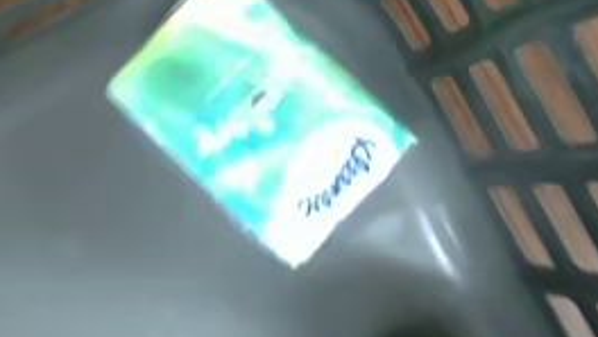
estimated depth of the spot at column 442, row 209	23.9 cm.
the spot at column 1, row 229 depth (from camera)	21.9 cm.
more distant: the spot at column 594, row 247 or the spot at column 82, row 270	The spot at column 82, row 270.
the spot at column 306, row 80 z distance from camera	21.0 cm.
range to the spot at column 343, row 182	21.2 cm.
